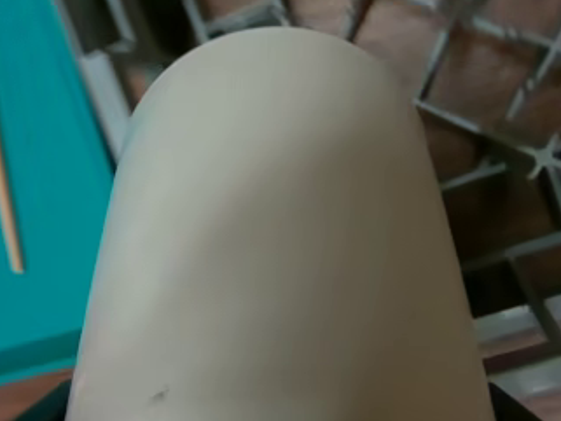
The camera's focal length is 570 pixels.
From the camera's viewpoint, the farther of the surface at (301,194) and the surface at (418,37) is the surface at (418,37).
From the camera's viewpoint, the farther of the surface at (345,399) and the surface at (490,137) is the surface at (490,137).
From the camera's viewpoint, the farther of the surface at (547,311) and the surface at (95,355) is the surface at (547,311).
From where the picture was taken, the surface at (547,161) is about 227 millimeters away.
